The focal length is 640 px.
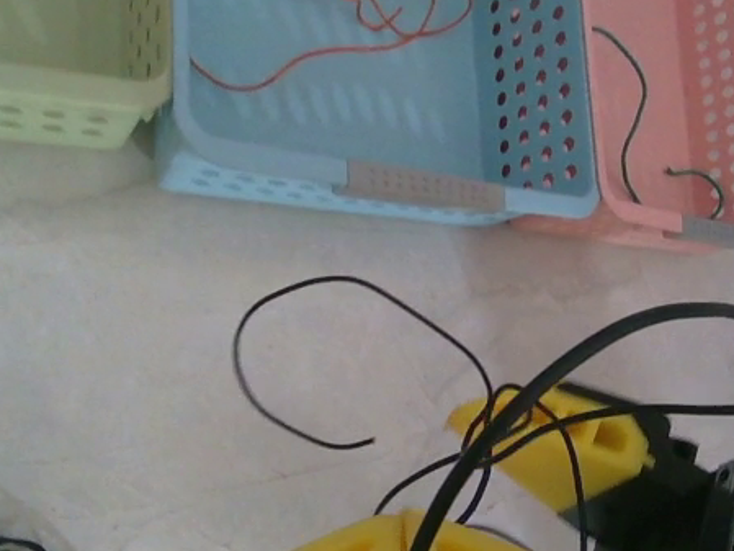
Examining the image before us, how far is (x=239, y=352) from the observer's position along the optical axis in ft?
0.999

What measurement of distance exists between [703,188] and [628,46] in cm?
12.2

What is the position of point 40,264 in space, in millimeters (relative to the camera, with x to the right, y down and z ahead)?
(-135, -4, 272)

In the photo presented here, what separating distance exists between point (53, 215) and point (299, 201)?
10.7cm

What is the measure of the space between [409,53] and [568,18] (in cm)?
9.0

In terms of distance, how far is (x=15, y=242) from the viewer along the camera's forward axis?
270mm

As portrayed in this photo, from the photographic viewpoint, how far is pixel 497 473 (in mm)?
362

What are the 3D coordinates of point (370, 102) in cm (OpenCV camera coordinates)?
(0.2, -9.5, 36.0)

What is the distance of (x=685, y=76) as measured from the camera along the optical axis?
0.502 m

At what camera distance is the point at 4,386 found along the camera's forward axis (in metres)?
0.258

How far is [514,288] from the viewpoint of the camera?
1.282 ft

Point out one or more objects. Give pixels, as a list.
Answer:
- black cable [610,334]

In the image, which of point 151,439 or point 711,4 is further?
point 711,4

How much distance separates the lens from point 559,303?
407 mm

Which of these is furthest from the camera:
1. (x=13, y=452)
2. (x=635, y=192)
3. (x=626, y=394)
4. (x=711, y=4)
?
(x=711, y=4)

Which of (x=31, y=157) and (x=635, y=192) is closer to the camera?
(x=31, y=157)

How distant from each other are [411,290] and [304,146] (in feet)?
0.313

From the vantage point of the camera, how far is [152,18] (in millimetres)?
249
